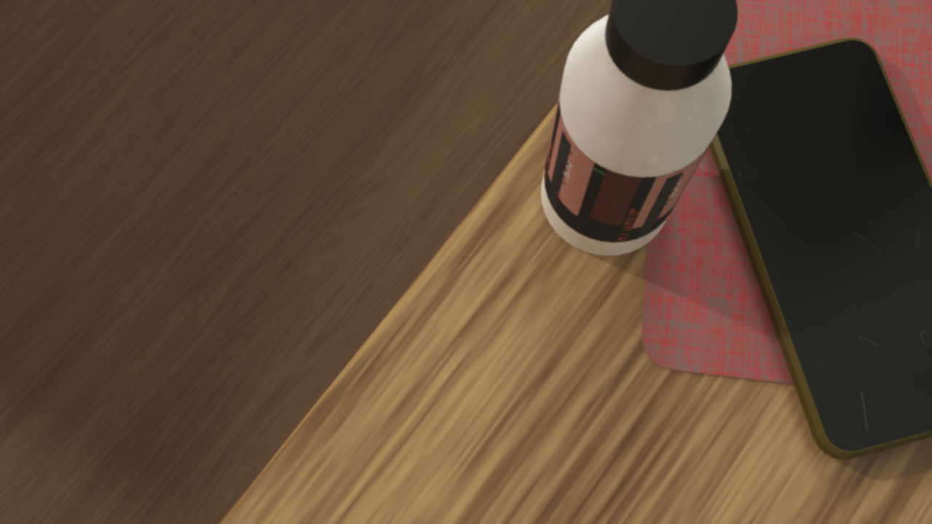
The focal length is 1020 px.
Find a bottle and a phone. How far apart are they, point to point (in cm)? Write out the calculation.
Bottle: pixel (636, 119), depth ≈ 26.1 cm
Phone: pixel (836, 238), depth ≈ 34.7 cm
Difference across the image ≈ 8.8 cm
Depth difference = 34.7 - 26.1 = 8.6 cm
Straight-line distance = sqrt(difference across the image^2 + depth difference^2) = sqrt(8.8^2 + 8.6^2) = 12.3 cm
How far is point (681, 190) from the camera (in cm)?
31.2
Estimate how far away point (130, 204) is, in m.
1.069
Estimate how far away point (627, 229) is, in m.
0.327
